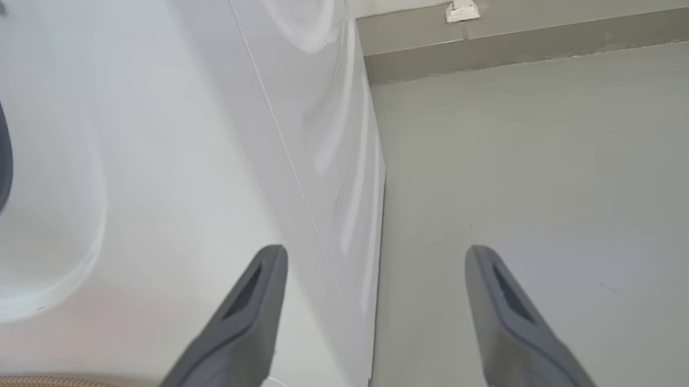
From where the picture was taken, the spot at (x=379, y=309) is about 20 inches away.
Along the depth axis, the spot at (x=521, y=116) lies beyond the spot at (x=320, y=279) by 16 inches.
The direct distance between the spot at (x=638, y=59) and the spot at (x=379, y=309) works out to 26 inches.
In the depth comparison of the spot at (x=638, y=59) and the spot at (x=509, y=168), the closer one is the spot at (x=509, y=168).
For the spot at (x=356, y=236) versus the spot at (x=245, y=368), the deeper object is the spot at (x=356, y=236).
